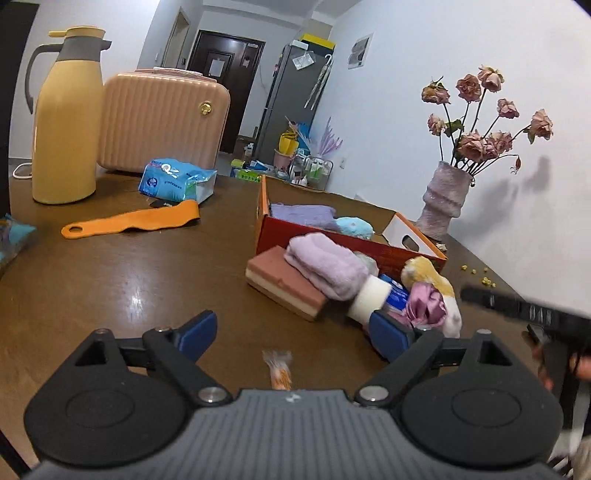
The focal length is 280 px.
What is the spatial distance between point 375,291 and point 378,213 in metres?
0.359

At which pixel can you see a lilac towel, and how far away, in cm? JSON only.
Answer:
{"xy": [325, 266], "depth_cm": 30.1}

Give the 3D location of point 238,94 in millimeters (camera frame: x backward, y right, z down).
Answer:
(-4088, -940, -2558)

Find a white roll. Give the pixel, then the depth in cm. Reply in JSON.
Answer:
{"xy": [369, 298], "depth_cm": 29.7}

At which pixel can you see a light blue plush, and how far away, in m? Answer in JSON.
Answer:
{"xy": [355, 226], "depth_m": 0.547}

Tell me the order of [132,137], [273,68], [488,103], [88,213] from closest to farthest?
[88,213] → [132,137] → [488,103] → [273,68]

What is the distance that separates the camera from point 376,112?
5.430 feet

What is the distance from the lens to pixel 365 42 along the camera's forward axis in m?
1.855

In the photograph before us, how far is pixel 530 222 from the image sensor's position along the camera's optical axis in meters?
0.623

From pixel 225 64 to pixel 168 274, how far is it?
4.737 meters

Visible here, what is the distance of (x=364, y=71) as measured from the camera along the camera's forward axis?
1.886 m

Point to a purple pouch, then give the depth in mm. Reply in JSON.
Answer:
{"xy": [303, 214], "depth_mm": 535}

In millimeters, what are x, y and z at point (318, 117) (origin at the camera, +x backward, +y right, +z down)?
(-2822, 264, -1425)

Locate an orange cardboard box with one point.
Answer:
[344, 242]

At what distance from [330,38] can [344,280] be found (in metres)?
3.726

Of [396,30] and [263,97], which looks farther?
[263,97]

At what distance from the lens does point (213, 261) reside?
361 millimetres

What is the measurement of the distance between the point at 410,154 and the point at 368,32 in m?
1.510

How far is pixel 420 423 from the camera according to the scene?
46 mm

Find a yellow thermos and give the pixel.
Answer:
(67,118)

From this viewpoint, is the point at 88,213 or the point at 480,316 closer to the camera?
the point at 88,213

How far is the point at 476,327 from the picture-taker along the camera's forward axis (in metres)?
0.398

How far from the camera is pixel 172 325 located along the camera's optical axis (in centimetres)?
24.1
